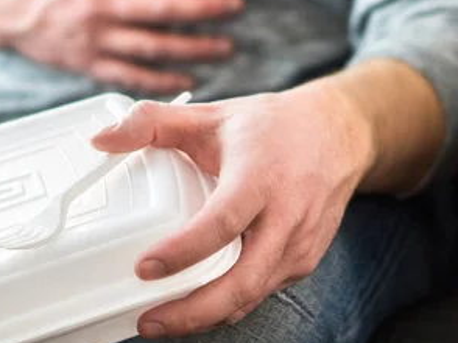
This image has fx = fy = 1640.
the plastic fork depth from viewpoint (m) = 0.893
